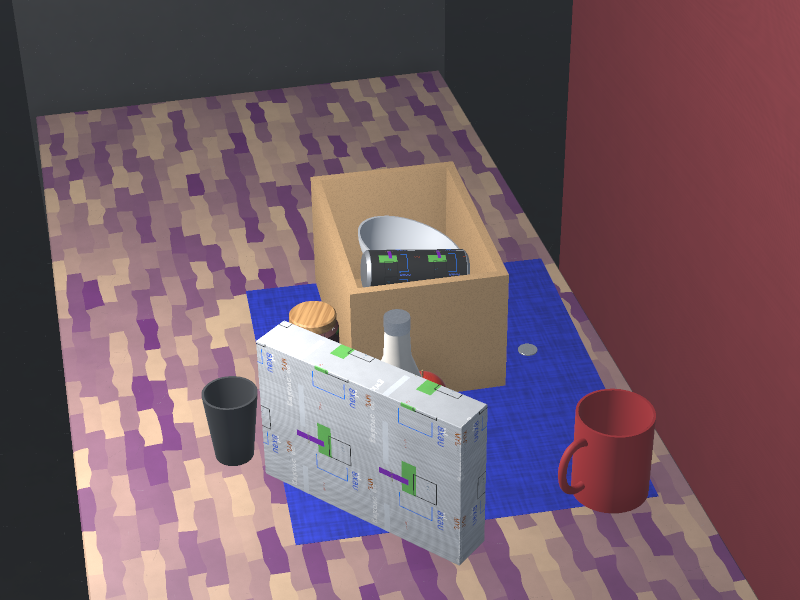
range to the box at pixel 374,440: 1.78 m
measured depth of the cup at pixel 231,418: 1.89 m
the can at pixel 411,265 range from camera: 2.02 m
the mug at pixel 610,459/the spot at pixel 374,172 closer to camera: The mug at pixel 610,459
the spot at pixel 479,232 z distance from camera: 2.06 m
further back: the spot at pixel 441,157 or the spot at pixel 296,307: The spot at pixel 441,157
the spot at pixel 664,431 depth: 2.71 m
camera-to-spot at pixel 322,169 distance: 2.56 m
